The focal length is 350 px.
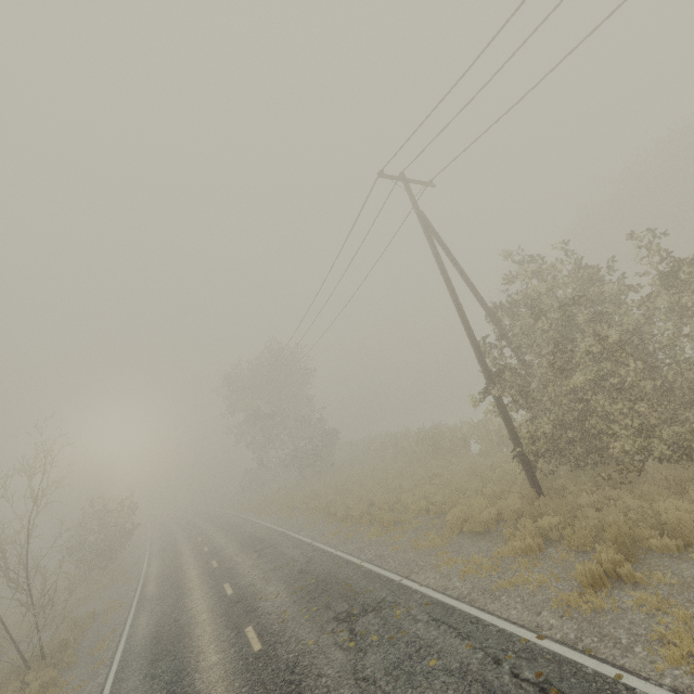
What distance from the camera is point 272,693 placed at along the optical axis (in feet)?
21.8

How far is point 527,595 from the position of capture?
697cm

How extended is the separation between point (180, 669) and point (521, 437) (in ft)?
37.0

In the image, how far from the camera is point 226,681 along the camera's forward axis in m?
7.60

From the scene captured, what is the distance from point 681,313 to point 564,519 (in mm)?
6369

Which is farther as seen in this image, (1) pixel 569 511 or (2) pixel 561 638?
(1) pixel 569 511

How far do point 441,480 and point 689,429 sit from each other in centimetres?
942

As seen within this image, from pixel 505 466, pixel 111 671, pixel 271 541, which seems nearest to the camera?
pixel 111 671

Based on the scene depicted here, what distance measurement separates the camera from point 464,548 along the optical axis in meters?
9.80

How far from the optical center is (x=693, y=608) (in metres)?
5.30

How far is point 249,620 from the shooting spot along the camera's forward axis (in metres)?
9.91

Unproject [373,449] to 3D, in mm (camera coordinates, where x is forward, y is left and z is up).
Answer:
(32250, -2469, -9524)

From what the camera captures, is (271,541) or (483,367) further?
(271,541)

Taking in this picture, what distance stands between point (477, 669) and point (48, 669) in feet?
48.1

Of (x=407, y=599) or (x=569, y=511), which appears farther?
(x=569, y=511)

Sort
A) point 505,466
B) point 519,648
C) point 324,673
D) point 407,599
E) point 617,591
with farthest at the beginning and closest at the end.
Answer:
point 505,466
point 407,599
point 324,673
point 617,591
point 519,648

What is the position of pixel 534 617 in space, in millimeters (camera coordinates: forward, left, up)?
(6324, -3409, -4931)

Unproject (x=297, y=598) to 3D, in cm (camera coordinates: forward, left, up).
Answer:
(1019, 145, -737)

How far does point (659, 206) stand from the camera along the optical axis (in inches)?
1215

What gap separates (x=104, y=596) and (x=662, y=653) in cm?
2720

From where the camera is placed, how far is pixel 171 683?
841 cm
